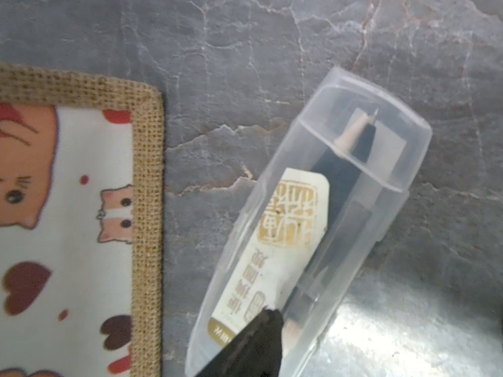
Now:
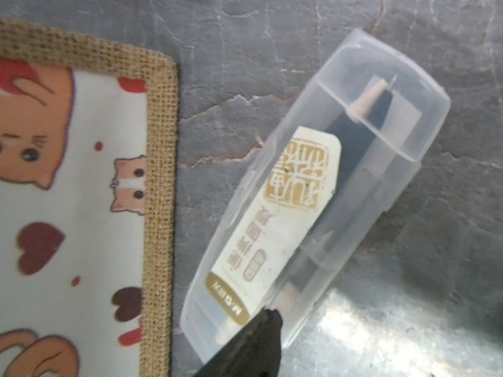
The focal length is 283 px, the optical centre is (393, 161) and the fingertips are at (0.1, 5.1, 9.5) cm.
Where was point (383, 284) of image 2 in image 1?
[369, 310]
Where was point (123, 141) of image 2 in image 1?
[109, 172]
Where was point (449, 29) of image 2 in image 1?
[428, 64]
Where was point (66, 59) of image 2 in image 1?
[49, 97]
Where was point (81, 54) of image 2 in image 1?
[65, 90]
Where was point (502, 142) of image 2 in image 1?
[481, 173]
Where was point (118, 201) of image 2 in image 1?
[105, 232]
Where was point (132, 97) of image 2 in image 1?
[117, 128]
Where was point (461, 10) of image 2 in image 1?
[439, 46]
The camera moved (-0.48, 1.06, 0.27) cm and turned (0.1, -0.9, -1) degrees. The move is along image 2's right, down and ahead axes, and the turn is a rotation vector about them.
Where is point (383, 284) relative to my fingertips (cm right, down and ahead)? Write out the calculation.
Match in image 1: (369, 310)
Lens distortion: small
With the camera's turn undone = (369, 310) rotated by (-0.1, 0.9, 1) degrees = (371, 310)
Parallax in y = 310 - 284 = 26 px
Pixels from centre = 310 - 161 = 149 px
Depth = (focal length * move down - pixels from centre * move ahead) / parallax = (283 * 1.06 - 149 * 0.27) / 26 = (299.98 - 40.23) / 26 = 259.75 / 26 = 10.0 cm
Right of the camera ≈ -0.3 cm
Down from the camera ≈ 4.1 cm
From the fingertips = (right, down, depth) - fingertips = (-0.3, 4.1, 10.0) - (0.1, 5.1, 9.5) = (-0.4, -1.0, 0.5) cm
Would the fingertips close on that exact spot? maybe
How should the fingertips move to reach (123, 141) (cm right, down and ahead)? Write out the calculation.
Match in image 1: (109, 172)
Lens distortion: small
With the camera's turn undone = (109, 172) rotated by (-0.1, 0.9, 1) degrees = (118, 167)
Parallax in y = 167 - 141 = 26 px
Pixels from centre = 167 - 161 = 6 px
Depth = (focal length * move down - pixels from centre * move ahead) / parallax = (283 * 1.06 - 6 * 0.27) / 26 = (299.98 - 1.62) / 26 = 298.36 / 26 = 11.5 cm
Right of the camera = (x - centre x) * depth / focal length = (123 - 393) * 11.5 / 283 = -11.0 cm
Down from the camera = (y - centre y) * depth / focal length = (141 - 161) * 11.5 / 283 = -0.8 cm
From the fingertips = (right, down, depth) - fingertips = (-11.0, -0.8, 11.5) - (0.1, 5.1, 9.5) = (-11.1, -5.9, 2.0) cm
Would the fingertips close on that exact spot? no
